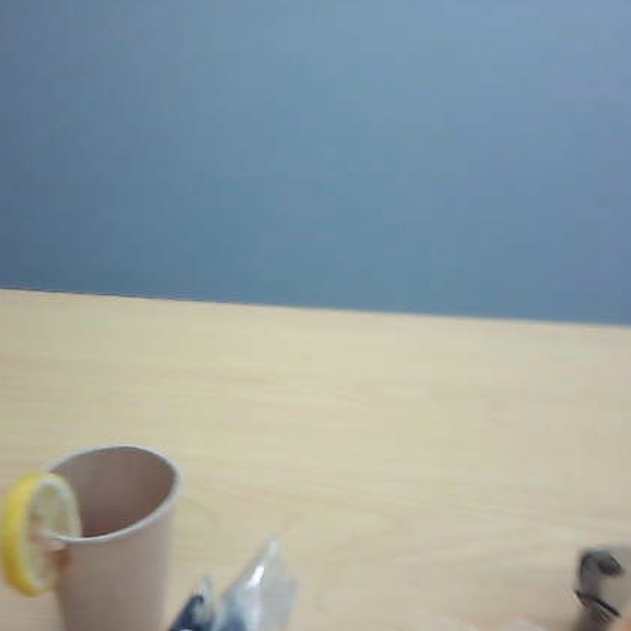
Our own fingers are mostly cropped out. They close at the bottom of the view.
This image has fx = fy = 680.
Camera view: the lemon slice left or right of the gripper?
Left.

How much do the fingers need to go left or right to get in line with the paper cup?
Left by 6.5 cm.

Is the gripper going to be short of the lemon slice even after moving 7 cm in the direction it points?
Yep.

